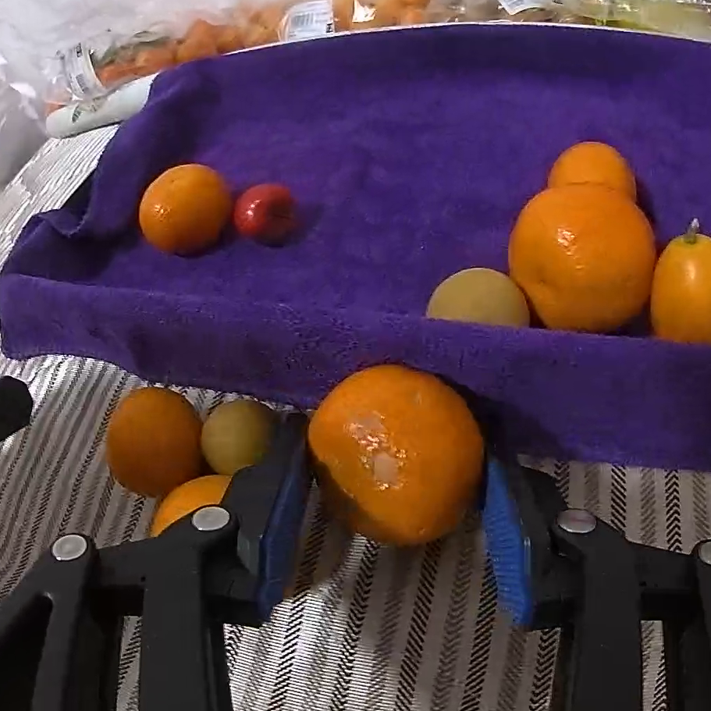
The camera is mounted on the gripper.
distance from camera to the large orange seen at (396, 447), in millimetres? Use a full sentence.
From the viewpoint of this photo, the large orange seen at (396, 447) is 93 millimetres away.
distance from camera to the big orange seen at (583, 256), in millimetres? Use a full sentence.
From the viewpoint of this photo, the big orange seen at (583, 256) is 113 millimetres away.
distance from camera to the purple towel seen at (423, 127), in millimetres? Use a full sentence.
From the viewpoint of this photo, the purple towel seen at (423, 127) is 226 millimetres away.
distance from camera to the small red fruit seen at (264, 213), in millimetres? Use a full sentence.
From the viewpoint of this photo, the small red fruit seen at (264, 213) is 177 millimetres away.
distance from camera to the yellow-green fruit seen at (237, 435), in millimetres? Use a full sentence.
From the viewpoint of this photo, the yellow-green fruit seen at (237, 435) is 119 millimetres away.
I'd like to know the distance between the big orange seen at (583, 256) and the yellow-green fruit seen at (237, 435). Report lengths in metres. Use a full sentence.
The actual distance between the big orange seen at (583, 256) and the yellow-green fruit seen at (237, 435) is close to 0.100 metres.
